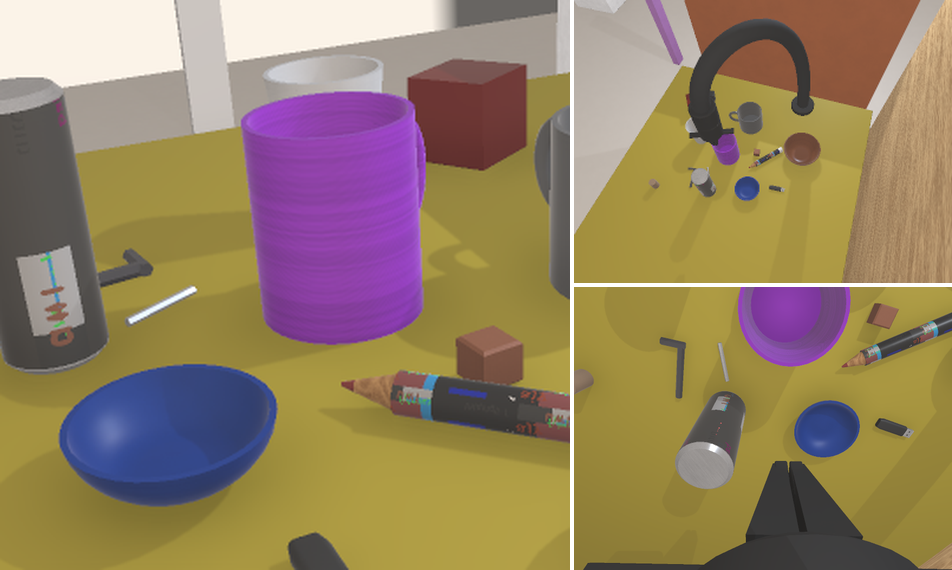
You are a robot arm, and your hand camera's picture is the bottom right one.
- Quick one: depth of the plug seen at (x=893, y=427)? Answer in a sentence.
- Looking through the camera, the plug seen at (x=893, y=427) is about 33.1 cm away.
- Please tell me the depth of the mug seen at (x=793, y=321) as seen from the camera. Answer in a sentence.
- The camera sees the mug seen at (x=793, y=321) at a depth of 27.4 cm.
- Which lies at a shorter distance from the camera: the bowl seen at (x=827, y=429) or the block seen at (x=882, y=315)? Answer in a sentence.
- Of the bowl seen at (x=827, y=429) and the block seen at (x=882, y=315), the shallower in depth is the block.
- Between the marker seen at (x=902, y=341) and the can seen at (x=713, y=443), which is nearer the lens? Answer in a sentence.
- Comparing the can seen at (x=713, y=443) with the marker seen at (x=902, y=341), the nearer to the camera is the can.
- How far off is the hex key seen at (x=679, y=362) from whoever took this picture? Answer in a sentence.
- The z-distance from the camera to the hex key seen at (x=679, y=362) is 29.6 cm.
